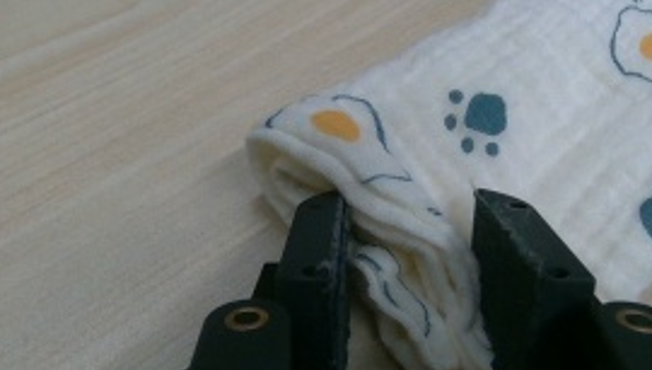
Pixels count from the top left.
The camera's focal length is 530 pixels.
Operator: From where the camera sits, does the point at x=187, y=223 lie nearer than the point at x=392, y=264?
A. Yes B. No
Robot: B
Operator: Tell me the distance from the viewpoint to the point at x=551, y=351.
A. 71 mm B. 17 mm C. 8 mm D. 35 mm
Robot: A
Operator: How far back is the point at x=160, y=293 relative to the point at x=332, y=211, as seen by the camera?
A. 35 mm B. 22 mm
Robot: B
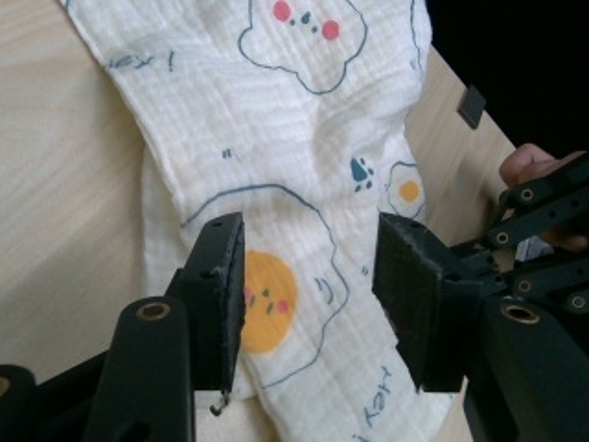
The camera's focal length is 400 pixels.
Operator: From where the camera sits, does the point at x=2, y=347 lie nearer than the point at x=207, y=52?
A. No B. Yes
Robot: B
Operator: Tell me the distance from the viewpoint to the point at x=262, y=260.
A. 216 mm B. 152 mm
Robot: B
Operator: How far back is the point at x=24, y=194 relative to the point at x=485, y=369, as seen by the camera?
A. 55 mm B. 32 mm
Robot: A
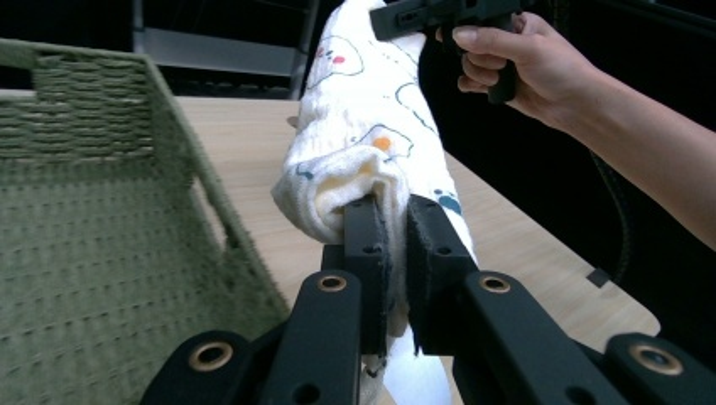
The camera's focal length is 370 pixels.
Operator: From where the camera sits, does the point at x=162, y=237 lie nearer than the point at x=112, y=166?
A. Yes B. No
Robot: A
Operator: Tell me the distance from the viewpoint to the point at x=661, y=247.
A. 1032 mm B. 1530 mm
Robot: A
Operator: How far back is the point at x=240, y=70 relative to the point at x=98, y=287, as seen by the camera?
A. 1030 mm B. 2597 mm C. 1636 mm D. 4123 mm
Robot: C
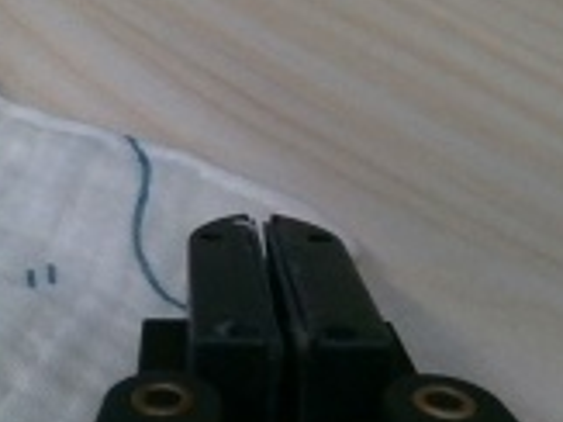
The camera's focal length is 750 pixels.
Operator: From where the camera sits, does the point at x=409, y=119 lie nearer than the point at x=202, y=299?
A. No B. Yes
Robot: A
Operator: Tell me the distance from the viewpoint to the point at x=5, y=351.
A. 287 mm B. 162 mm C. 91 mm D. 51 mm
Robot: C
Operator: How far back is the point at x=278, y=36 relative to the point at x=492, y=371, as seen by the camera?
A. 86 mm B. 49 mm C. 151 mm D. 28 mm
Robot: D
